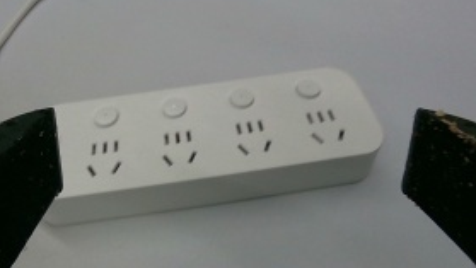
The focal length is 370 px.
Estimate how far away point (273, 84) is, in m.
0.233
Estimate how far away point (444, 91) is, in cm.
25.9
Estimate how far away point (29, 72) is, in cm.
30.0
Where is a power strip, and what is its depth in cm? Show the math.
Pixel: (181, 147)
Edge pixels: (201, 86), (217, 201)
Apparent size = √((217 − 201)² + (201 − 86)²) = 116 px
Physical size ≈ 7.0 cm
Depth = focal length × physical size ÷ apparent size = 370 × 7.0 ÷ 116 = 22.3 cm
